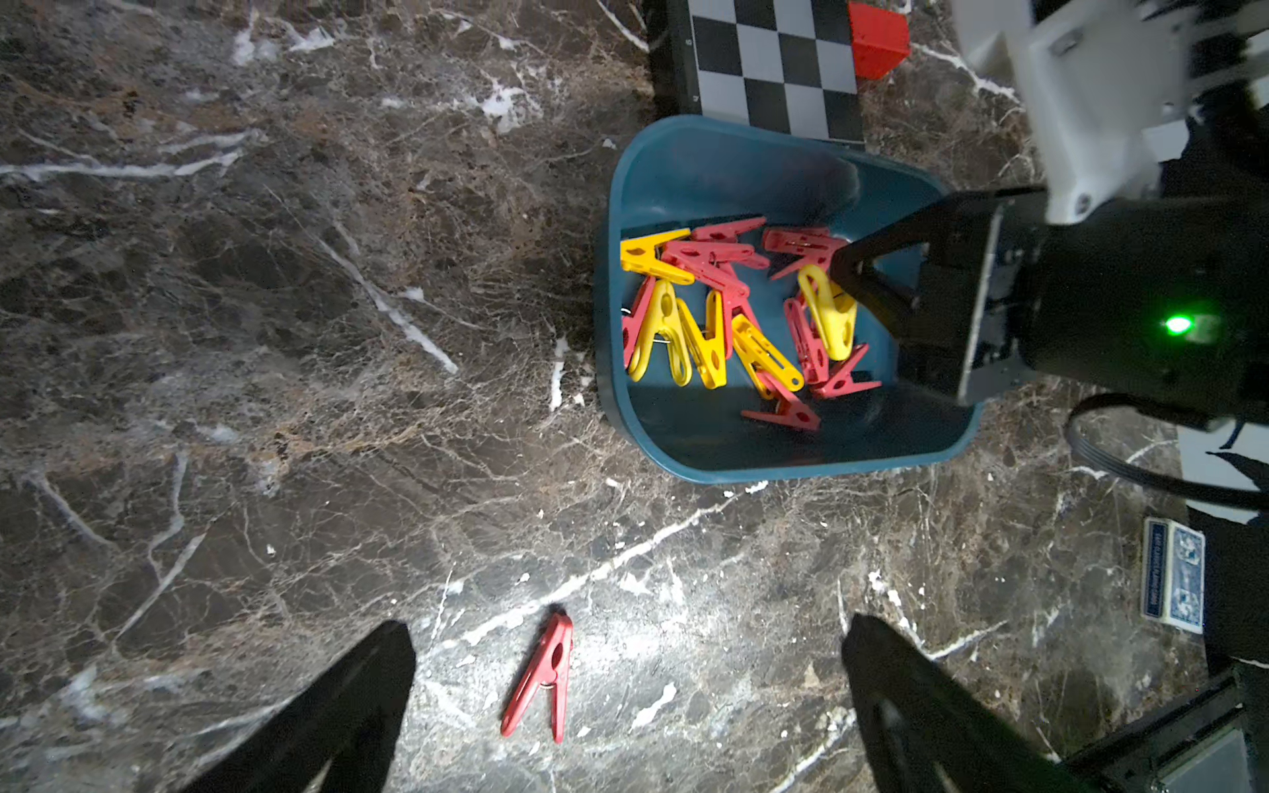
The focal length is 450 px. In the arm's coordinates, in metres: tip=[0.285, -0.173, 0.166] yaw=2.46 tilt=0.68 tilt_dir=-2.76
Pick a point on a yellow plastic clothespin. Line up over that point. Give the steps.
Yellow plastic clothespin: at (827, 320)
Where the gripper would land: (517, 520)
Gap right in the picture: about 0.155 m
Gap up in the picture: about 0.100 m
Picture right, in the arm's axes = (cos(yaw), sin(yaw)) = (cos(2.46), sin(2.46)) = (-0.777, 0.630)
Picture up, in the arm's axes = (-sin(yaw), cos(yaw)) = (-0.630, -0.777)
Move = gap right * picture right + gap up * picture up = 0.155 * (-0.777, 0.630) + 0.100 * (-0.630, -0.777) = (-0.183, 0.020) m
New position = tip + move = (0.285, -0.173) + (-0.183, 0.020) = (0.102, -0.153) m
Distance to move = sqrt((-0.183)^2 + 0.020^2) = 0.184 m
Lined up before the move (within 0.02 m)? 0.184 >= 0.02, so no
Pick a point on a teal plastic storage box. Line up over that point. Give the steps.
Teal plastic storage box: at (714, 157)
Where the gripper would land: (517, 520)
Gap right in the picture: about 0.090 m
Gap up in the picture: about 0.179 m
Picture right, in the arm's axes = (cos(yaw), sin(yaw)) = (cos(2.46), sin(2.46)) = (-0.777, 0.630)
Picture up, in the arm's axes = (-sin(yaw), cos(yaw)) = (-0.630, -0.777)
Move = gap right * picture right + gap up * picture up = 0.090 * (-0.777, 0.630) + 0.179 * (-0.630, -0.777) = (-0.183, -0.082) m
New position = tip + move = (0.285, -0.173) + (-0.183, -0.082) = (0.102, -0.255) m
Distance to move = sqrt((-0.183)^2 + (-0.082)^2) = 0.201 m
Lined up before the move (within 0.02 m)? 0.201 >= 0.02, so no
